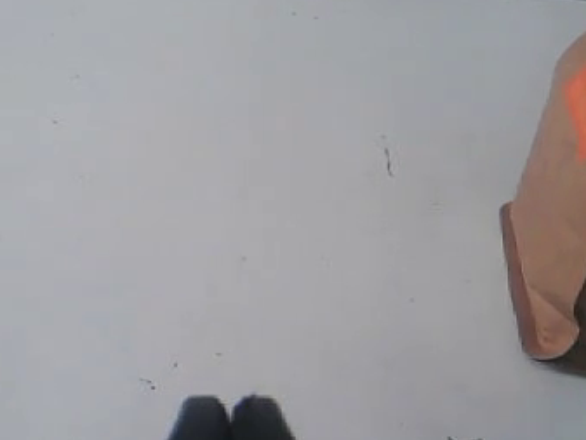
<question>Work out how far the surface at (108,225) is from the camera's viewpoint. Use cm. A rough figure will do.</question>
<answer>Approx. 45 cm.</answer>
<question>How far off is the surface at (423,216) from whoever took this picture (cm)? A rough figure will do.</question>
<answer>Approx. 50 cm.</answer>
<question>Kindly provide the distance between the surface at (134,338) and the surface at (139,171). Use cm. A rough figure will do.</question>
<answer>Approx. 13 cm.</answer>
